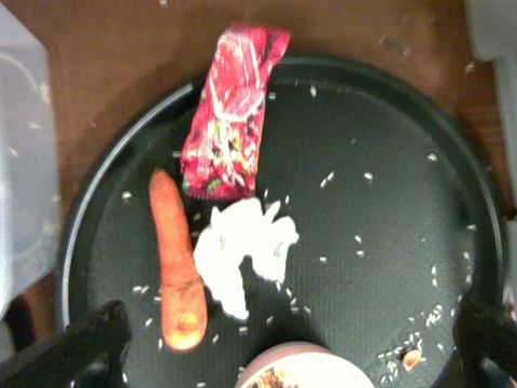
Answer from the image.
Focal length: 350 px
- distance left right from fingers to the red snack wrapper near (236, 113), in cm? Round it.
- left 4 cm
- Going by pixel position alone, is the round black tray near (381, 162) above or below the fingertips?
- above
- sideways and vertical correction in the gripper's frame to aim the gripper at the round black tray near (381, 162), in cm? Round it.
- right 8 cm, down 4 cm
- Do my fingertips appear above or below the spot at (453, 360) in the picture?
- above
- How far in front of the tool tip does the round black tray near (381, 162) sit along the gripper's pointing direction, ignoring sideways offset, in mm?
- around 214 mm
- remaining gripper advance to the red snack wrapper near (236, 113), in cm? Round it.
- around 19 cm
